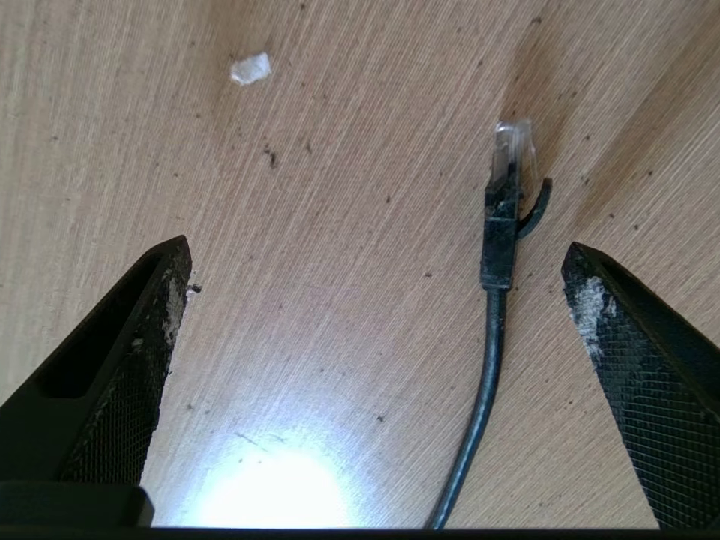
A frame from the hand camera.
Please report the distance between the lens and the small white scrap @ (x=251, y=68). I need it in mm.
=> 114 millimeters or so.
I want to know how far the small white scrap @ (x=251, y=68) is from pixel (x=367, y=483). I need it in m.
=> Close to 0.145 meters.
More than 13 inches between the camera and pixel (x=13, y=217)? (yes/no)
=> No
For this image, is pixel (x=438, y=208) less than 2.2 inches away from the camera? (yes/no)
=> No
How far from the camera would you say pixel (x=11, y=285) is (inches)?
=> The depth is 5.9 inches.
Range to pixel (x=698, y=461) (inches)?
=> I'd say 2.9 inches.
